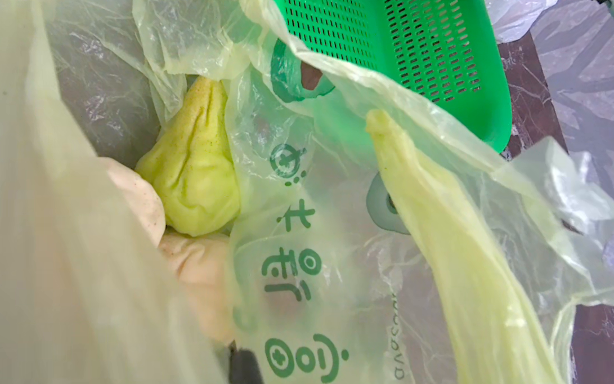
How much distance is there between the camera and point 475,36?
391 mm

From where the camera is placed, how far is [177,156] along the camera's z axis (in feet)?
0.593

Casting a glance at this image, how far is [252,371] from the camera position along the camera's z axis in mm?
86

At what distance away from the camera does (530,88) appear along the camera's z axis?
2.326 ft

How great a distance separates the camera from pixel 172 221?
18.5 centimetres

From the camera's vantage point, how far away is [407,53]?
1.409 feet

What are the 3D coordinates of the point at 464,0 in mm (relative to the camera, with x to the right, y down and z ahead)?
(150, -177, 395)

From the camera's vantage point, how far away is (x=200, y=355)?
7.0cm

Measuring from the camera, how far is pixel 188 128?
181mm

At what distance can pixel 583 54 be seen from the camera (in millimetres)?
792
